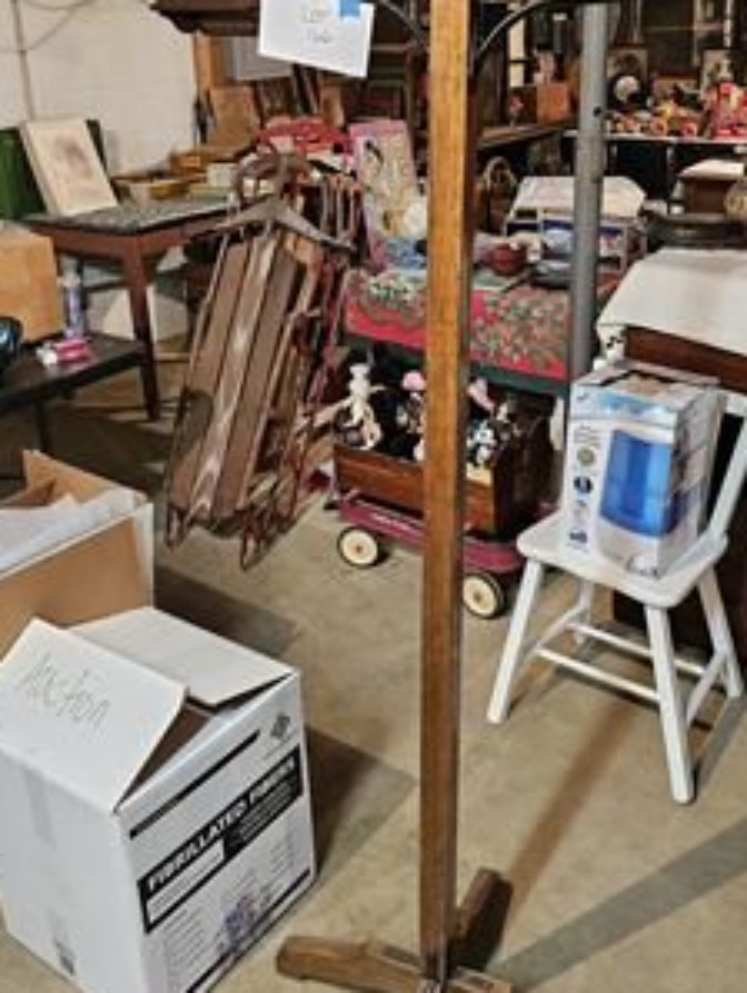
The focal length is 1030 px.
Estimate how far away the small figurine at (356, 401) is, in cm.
287.5
